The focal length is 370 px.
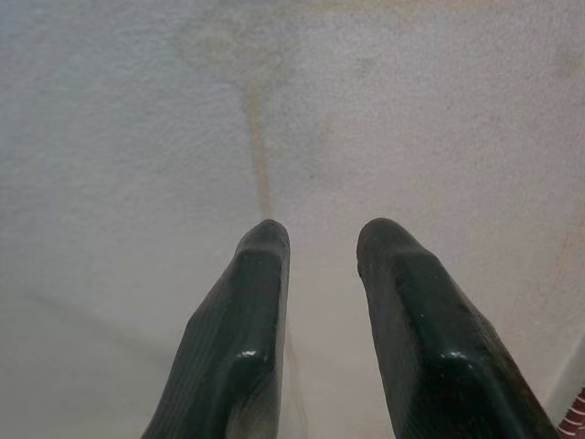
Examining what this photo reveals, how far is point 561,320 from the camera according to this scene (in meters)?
0.33

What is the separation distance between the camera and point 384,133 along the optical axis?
0.21 meters

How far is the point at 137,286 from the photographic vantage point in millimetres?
256

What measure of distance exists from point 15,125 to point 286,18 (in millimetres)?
147

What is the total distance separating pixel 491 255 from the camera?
27.7 centimetres

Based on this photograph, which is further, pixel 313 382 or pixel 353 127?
pixel 313 382

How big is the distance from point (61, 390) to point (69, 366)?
3.4 cm

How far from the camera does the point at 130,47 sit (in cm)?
17.7

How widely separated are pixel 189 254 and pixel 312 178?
95mm

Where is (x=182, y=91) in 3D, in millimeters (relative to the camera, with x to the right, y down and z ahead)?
(-56, -63, 190)

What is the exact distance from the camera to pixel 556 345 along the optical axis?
1.150ft

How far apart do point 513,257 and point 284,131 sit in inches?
7.96

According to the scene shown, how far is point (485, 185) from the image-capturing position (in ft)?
0.79

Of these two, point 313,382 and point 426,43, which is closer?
point 426,43

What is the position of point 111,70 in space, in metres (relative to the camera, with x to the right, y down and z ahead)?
(-0.088, -0.070, 0.181)

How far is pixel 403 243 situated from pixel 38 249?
0.24 m

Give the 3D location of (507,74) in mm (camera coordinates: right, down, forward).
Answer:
(119, -77, 205)

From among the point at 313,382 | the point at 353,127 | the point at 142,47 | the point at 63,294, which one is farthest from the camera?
the point at 313,382

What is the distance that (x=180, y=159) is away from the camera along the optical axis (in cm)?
21.0

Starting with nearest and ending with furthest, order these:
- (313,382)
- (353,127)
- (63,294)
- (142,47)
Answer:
(142,47) → (353,127) → (63,294) → (313,382)

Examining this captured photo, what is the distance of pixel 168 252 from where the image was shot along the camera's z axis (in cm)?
24.3

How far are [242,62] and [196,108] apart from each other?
0.110 ft

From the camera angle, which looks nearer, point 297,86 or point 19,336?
point 297,86
